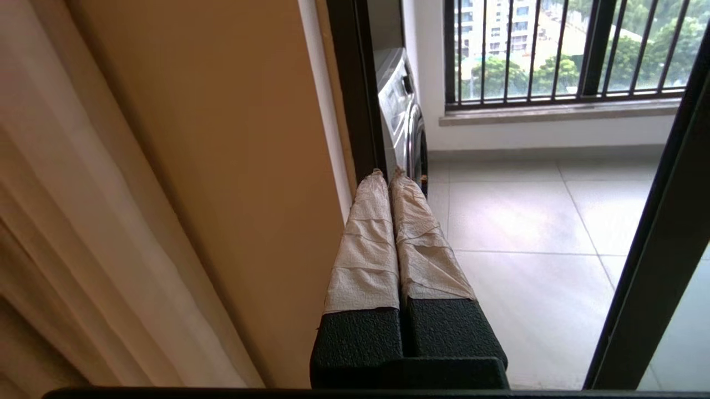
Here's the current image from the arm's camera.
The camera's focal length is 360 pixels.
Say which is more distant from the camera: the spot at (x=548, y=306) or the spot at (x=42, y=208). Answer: spot at (x=548, y=306)
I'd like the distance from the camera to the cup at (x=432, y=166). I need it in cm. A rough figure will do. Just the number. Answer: Not in view.
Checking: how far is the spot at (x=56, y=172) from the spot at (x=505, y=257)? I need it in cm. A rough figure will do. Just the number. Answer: 142
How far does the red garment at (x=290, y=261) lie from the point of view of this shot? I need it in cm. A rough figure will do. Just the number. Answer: No red garment in view.
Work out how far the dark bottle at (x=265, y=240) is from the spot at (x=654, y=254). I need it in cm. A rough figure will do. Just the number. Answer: Not visible.
